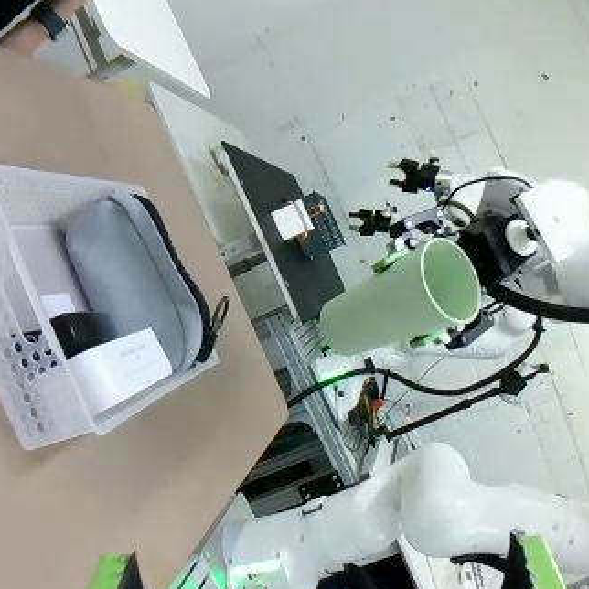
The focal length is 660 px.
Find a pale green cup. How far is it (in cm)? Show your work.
Position in the image: (427, 302)
Edges: (389, 268), (409, 339)
Apparent size = √((409 − 389)² + (339 − 268)²) = 74 px
Real size ≈ 7.2 cm
Depth = focal length × real size / apparent size = 660 × 7.2 / 74 = 64.2 cm
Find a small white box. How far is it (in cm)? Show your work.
Position in the image: (121, 366)
Edges: (108, 343), (134, 394)
Apparent size = √((134 − 108)² + (394 − 343)²) = 57 px
Real size ≈ 4.5 cm
Depth = focal length × real size / apparent size = 660 × 4.5 / 57 = 52.1 cm
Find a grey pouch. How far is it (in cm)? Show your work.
Position in the image: (134, 278)
Edges: (83, 206), (202, 359)
Apparent size = √((202 − 83)² + (359 − 206)²) = 194 px
Real size ≈ 19.5 cm
Depth = focal length × real size / apparent size = 660 × 19.5 / 194 = 66.3 cm
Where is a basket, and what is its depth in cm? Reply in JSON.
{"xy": [0, 238], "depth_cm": 44.0}
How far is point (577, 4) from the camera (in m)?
2.921
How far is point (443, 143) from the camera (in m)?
3.226
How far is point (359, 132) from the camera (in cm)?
331.3
